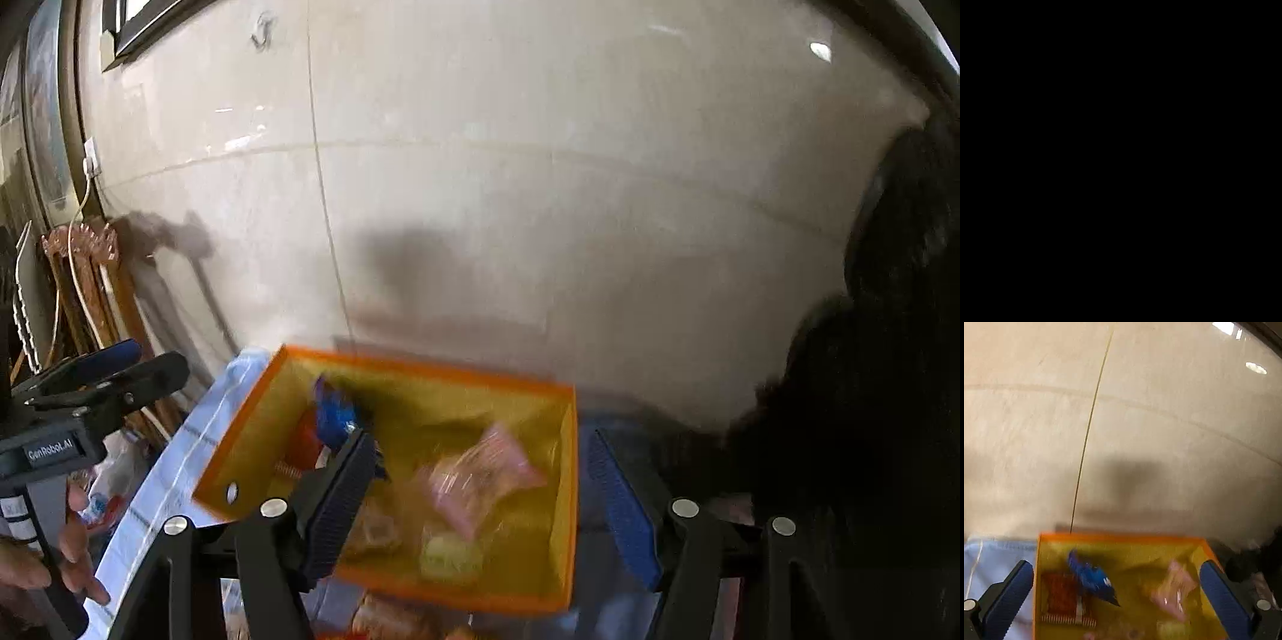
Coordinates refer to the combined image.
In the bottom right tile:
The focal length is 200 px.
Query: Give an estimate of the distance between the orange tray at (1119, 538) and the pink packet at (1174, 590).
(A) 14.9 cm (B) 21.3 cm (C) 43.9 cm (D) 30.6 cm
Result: A
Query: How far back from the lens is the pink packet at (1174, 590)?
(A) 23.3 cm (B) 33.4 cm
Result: B
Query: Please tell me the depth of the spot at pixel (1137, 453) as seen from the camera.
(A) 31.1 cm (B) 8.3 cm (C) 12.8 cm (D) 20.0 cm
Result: A
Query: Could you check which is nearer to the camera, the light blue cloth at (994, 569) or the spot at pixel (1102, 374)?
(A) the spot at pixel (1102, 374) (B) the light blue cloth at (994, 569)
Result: A
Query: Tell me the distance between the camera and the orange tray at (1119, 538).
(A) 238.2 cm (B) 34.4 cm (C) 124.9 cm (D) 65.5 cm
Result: B
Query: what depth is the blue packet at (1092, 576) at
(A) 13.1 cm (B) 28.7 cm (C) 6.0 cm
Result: B
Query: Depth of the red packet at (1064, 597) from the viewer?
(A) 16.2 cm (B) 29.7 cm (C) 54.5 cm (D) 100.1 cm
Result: B
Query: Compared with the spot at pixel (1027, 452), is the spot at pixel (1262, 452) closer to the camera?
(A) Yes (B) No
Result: B
